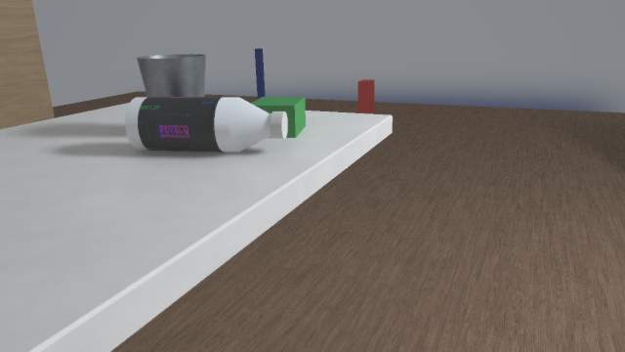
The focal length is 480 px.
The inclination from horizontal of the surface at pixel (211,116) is 62°.
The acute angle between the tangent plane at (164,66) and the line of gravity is 7°.
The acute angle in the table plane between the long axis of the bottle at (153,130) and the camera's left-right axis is 10°.
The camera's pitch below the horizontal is 18°.
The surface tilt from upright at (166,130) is 2°.
